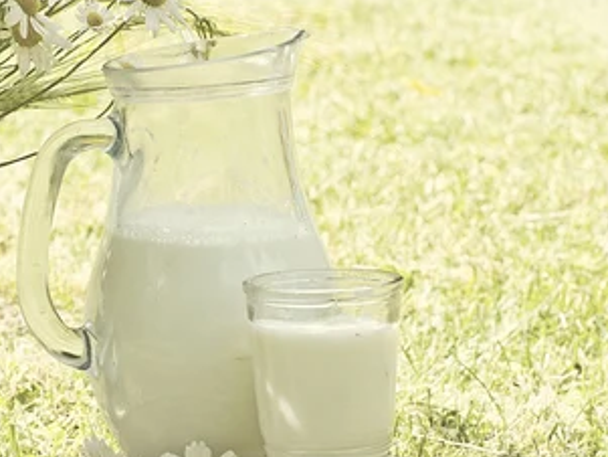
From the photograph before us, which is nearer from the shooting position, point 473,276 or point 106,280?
point 106,280

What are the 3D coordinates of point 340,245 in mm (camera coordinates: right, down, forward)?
(90, 43, 4452)

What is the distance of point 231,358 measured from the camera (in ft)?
7.89

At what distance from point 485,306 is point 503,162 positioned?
1348 millimetres

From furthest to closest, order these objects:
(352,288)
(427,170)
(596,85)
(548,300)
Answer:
(596,85) → (427,170) → (548,300) → (352,288)

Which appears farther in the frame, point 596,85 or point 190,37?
point 596,85

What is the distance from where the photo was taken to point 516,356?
142 inches

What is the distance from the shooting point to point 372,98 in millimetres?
5946

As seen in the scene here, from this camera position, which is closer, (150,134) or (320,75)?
(150,134)

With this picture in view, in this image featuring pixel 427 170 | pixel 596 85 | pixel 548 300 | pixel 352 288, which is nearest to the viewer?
pixel 352 288

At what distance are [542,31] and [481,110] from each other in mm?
1089

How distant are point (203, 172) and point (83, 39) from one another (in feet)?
1.12

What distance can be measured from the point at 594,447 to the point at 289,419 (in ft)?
3.20

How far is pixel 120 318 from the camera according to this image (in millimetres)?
2445

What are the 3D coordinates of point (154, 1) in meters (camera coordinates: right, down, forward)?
(-0.20, -0.30, 2.35)

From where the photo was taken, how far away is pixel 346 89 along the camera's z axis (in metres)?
6.04

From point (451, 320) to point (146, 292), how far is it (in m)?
1.52

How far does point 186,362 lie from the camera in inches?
94.4

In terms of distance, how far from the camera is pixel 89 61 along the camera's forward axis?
104 inches

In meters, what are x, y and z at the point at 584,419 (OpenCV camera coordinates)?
(0.51, 0.35, 3.30)

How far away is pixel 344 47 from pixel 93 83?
3875 mm

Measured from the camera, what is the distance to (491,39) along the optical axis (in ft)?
21.8

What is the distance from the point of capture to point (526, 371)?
3525mm
